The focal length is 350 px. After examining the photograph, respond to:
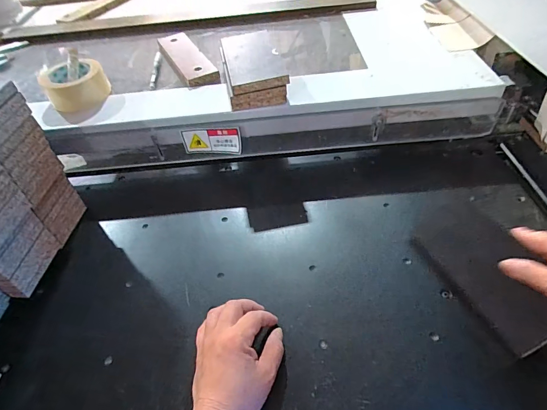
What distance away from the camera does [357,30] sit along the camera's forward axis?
742 millimetres

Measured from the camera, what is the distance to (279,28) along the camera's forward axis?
0.80 meters

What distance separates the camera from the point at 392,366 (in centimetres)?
38.7

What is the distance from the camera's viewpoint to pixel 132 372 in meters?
0.41

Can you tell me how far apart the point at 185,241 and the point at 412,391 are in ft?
1.19

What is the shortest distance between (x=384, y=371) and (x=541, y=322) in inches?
7.21

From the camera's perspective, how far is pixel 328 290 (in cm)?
45.7

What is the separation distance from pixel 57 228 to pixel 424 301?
0.54 m

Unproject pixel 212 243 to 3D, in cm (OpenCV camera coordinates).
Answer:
(-9.3, 5.9, 53.1)

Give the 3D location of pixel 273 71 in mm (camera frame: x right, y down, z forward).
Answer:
(0, -215, 556)

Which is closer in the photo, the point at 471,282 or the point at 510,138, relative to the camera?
the point at 471,282

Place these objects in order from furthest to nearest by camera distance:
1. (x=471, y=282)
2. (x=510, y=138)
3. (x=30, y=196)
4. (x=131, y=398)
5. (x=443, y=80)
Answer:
(x=510, y=138) > (x=443, y=80) > (x=30, y=196) > (x=471, y=282) > (x=131, y=398)

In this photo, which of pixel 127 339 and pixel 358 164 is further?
pixel 358 164

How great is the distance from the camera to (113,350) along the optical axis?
16.98 inches

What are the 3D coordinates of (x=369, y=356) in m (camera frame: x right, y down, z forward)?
(0.109, 0.173, 0.396)

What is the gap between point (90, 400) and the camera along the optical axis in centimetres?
39.0

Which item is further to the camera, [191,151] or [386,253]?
[191,151]

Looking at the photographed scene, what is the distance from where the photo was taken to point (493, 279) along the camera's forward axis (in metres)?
0.43

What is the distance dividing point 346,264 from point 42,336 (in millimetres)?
409

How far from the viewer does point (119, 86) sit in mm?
691

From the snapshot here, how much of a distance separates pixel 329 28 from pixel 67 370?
0.77m

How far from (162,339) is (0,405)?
0.19 meters

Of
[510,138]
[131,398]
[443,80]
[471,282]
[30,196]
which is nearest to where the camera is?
[131,398]
